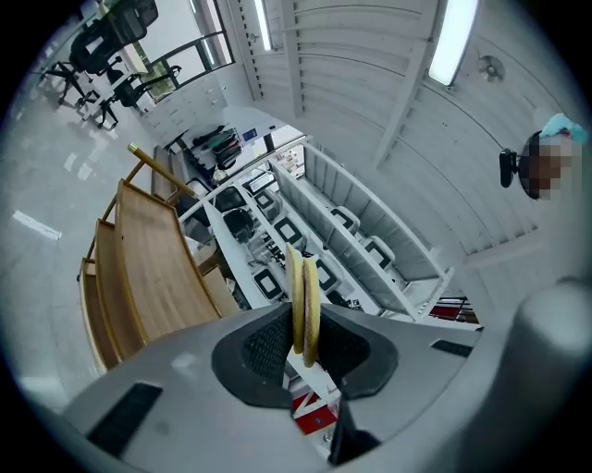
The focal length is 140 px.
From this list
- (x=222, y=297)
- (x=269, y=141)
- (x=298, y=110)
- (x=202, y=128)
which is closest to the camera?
(x=222, y=297)

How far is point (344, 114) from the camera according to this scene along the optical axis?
166.6 cm

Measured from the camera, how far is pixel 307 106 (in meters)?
2.076

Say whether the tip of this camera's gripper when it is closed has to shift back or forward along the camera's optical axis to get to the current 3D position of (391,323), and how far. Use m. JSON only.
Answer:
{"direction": "back", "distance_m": 0.047}

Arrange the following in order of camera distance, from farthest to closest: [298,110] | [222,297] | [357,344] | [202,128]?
[202,128]
[298,110]
[222,297]
[357,344]

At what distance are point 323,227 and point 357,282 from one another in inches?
27.76

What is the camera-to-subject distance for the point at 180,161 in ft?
7.872

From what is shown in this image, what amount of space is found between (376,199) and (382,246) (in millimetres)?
399

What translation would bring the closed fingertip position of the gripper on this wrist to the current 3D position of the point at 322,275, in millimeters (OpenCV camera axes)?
(179, 265, 971)

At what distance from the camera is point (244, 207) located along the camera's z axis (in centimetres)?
174.6

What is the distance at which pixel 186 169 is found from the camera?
2.321m

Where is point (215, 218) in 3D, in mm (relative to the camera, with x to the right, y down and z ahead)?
(-778, -162, 1185)

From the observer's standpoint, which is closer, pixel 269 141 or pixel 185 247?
pixel 185 247

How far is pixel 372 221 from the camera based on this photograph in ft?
4.306

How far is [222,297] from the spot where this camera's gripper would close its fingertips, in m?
1.071

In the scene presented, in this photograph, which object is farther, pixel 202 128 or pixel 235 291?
pixel 202 128

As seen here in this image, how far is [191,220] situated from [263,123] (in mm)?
3803

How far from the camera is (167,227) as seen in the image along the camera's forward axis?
1.463ft

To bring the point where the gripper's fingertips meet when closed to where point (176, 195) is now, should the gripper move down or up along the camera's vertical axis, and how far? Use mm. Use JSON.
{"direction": "up", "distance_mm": 242}

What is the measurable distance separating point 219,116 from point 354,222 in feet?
13.635

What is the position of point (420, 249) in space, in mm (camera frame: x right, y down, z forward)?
(964, 112, 903)

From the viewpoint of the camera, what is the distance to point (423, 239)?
167.8 centimetres

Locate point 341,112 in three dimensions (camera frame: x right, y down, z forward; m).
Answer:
(0.655, -1.892, 1.672)

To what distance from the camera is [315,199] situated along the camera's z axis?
43.44 inches

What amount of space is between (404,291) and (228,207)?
7.692 ft

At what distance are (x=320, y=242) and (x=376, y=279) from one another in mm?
817

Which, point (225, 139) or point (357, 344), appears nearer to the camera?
point (357, 344)
